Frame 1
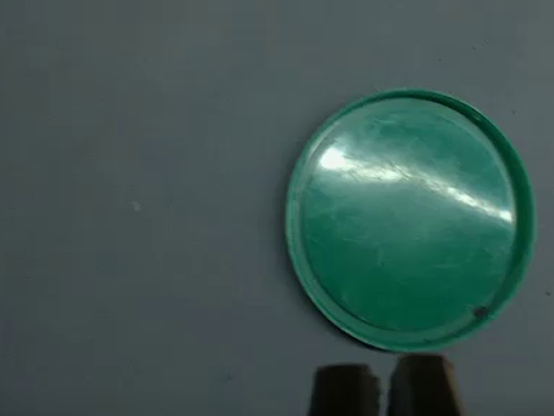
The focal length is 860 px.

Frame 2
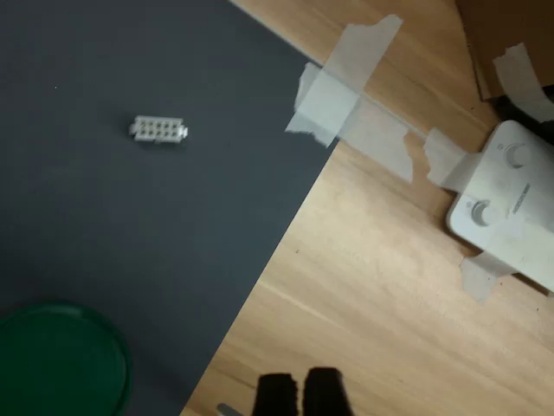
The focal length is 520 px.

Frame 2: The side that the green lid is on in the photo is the left.
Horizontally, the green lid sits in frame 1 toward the right.
